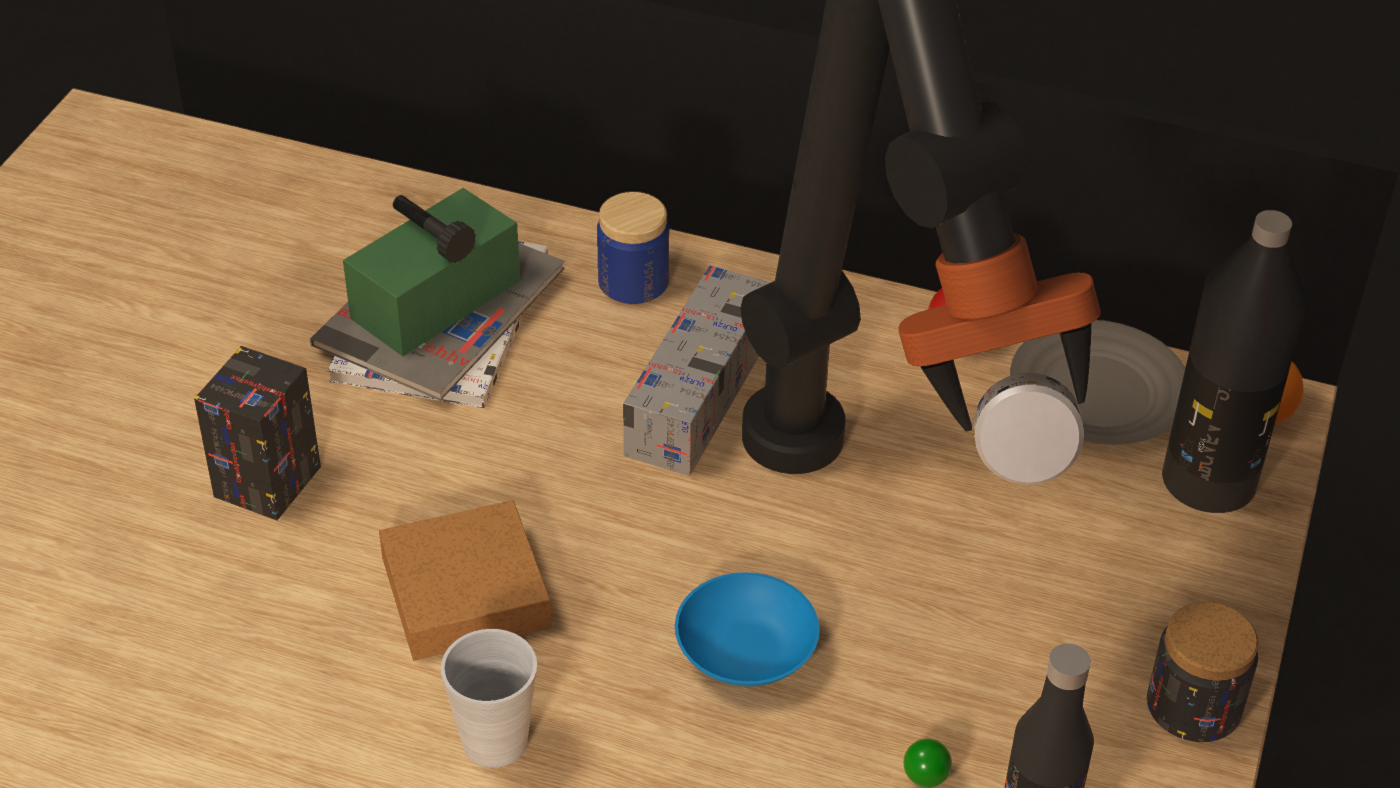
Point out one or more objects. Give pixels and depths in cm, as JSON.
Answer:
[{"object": "bottle", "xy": [1236, 371], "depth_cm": 193.6}, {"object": "box", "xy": [258, 432], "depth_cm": 195.6}]

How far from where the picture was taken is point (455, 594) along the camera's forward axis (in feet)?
6.31

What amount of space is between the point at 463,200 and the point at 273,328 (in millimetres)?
228

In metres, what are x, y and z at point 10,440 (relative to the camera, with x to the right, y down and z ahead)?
(-0.648, 0.044, 2.102)

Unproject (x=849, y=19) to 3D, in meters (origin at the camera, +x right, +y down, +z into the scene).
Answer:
(0.114, -0.285, 1.704)

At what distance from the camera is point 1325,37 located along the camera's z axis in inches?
158.89

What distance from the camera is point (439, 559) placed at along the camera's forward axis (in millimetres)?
1952

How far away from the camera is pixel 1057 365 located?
2.19 metres

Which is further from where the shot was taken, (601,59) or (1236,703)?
(601,59)

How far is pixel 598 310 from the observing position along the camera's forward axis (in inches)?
88.41

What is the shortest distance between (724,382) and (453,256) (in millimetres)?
285

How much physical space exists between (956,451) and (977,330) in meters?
0.41

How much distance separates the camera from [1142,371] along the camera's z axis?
2.19m

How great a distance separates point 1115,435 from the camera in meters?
2.11

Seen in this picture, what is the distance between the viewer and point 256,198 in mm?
2365

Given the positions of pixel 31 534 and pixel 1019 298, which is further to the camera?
pixel 31 534

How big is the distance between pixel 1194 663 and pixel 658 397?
0.55m
